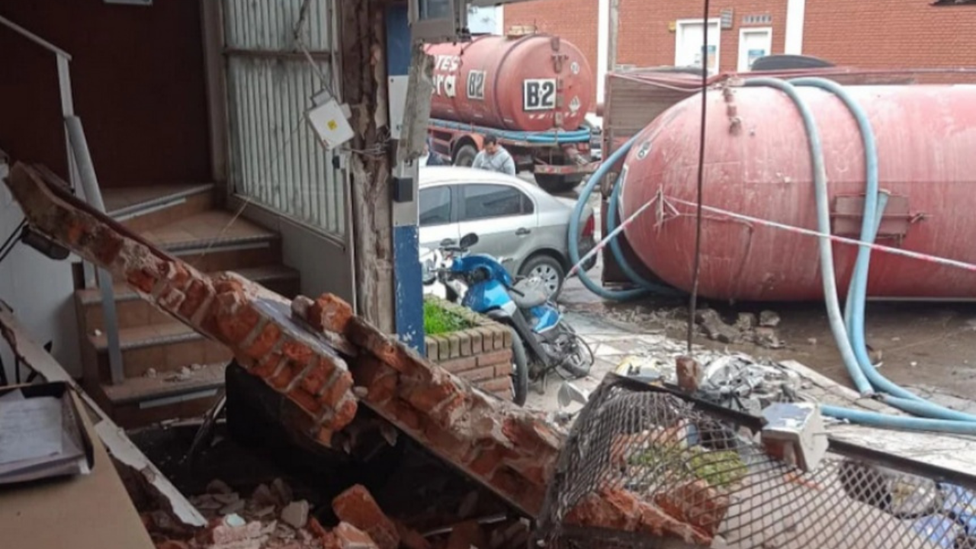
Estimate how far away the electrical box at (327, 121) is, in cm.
494.5
